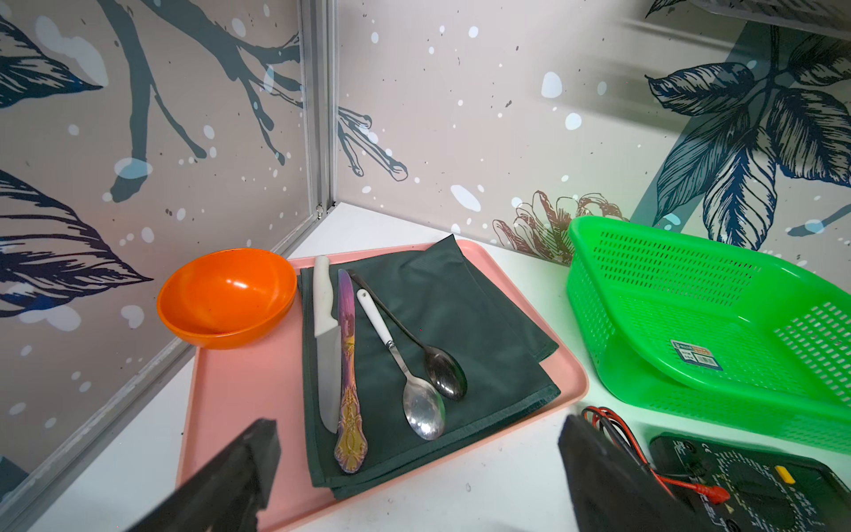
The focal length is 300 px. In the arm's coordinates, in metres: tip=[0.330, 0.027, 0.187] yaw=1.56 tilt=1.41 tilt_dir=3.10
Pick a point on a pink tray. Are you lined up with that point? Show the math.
Pink tray: at (231, 392)
Where the gripper would land if it went straight down: below the image
Error right in the image ≈ -0.140 m
Error up in the image ≈ 0.101 m
Image right, in the arm's axes = (cos(yaw), sin(yaw)) = (cos(1.56), sin(1.56)) = (0.011, 1.000)
Image up, in the arm's axes = (-sin(yaw), cos(yaw)) = (-1.000, 0.011)
Move = error right · image right + error up · image up = -0.140 · (0.011, 1.000) + 0.101 · (-1.000, 0.011) = (-0.103, -0.139) m
Goal = tip + move = (0.330, 0.027) + (-0.103, -0.139) = (0.227, -0.112) m
Length of the move = √((-0.103)² + (-0.139)²) = 0.173 m
Lined up (within 0.02 m)? 0.173 ≥ 0.02, so no
